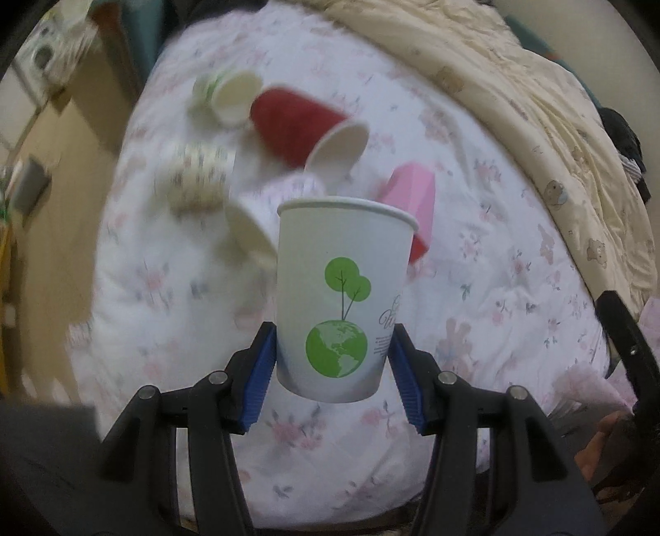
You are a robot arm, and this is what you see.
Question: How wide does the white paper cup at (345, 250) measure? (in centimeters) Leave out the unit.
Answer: 5.1

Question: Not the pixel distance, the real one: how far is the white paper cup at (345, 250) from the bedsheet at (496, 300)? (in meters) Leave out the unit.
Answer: 0.282

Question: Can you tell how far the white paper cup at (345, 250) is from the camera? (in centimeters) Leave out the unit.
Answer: 8.9

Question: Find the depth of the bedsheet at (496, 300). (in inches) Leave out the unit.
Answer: 10.8

